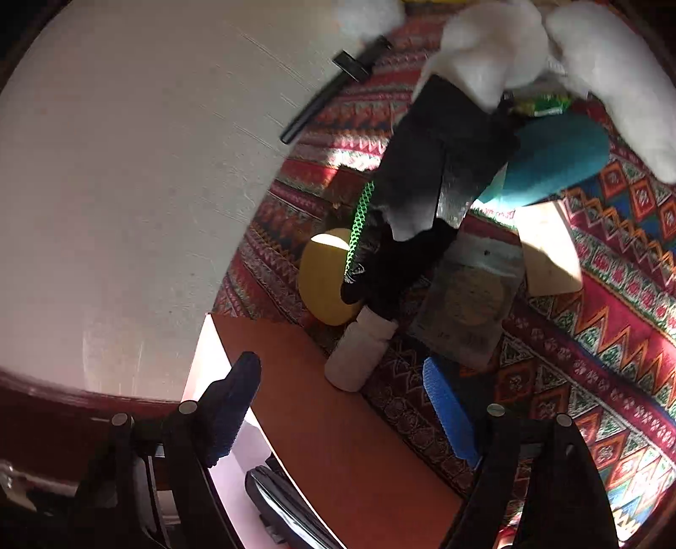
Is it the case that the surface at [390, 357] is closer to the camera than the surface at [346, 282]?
No.
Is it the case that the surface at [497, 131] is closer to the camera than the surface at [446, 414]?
No.
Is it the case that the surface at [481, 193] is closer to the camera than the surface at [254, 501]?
Yes.
